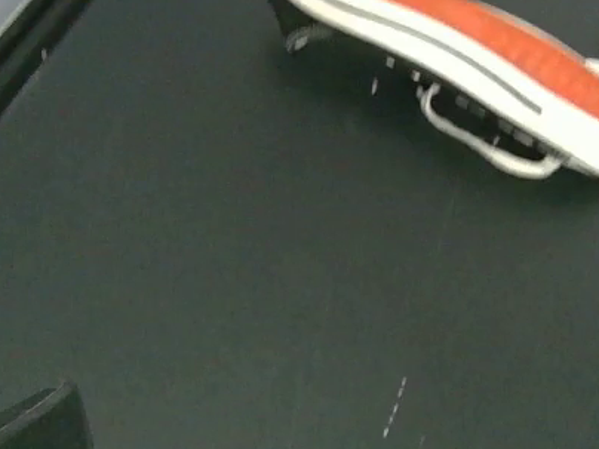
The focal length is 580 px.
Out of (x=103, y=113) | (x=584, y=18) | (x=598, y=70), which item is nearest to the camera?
(x=103, y=113)

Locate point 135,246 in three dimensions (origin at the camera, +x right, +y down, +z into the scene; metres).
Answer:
(-0.087, 0.012, 0.317)

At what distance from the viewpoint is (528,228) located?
339mm

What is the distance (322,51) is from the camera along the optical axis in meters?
0.38

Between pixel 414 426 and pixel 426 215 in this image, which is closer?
pixel 414 426

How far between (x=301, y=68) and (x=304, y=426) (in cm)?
22.0

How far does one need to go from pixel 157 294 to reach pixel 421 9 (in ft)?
0.69

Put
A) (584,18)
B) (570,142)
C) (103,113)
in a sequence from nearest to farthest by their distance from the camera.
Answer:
(570,142), (103,113), (584,18)

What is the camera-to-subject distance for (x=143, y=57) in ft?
1.21

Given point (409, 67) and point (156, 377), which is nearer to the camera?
point (156, 377)

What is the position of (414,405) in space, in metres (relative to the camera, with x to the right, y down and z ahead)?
(0.059, 0.092, 0.292)

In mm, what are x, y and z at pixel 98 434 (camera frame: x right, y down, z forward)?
(-93, 98, 277)

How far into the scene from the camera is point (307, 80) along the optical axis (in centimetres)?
37.3

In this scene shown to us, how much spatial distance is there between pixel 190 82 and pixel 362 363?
0.20 meters

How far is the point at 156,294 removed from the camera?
12.09 inches

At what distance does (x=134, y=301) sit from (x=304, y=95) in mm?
162

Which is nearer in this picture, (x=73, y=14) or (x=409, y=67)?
(x=409, y=67)

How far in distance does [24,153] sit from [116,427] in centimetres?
16.2

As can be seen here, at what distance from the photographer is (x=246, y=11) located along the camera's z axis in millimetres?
393

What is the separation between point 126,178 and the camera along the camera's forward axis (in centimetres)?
33.4

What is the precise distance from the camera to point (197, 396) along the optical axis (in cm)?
28.7

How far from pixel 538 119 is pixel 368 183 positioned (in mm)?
103

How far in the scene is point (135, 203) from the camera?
1.075 feet
